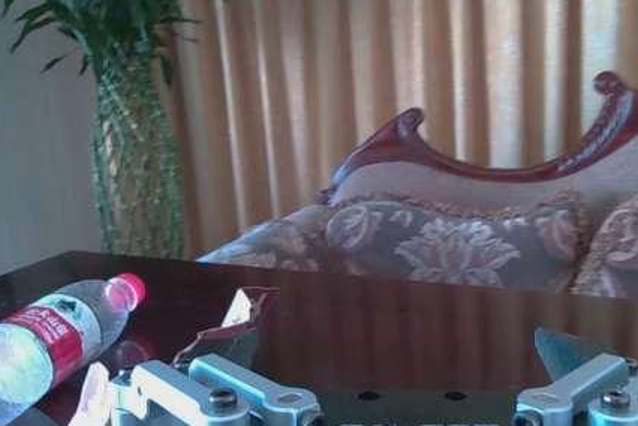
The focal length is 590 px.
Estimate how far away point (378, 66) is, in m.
2.38
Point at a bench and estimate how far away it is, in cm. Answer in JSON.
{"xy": [496, 336], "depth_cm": 46.9}
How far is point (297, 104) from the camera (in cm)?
255.7
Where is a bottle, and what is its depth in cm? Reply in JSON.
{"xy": [18, 360], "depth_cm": 38.6}
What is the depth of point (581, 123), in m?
2.10
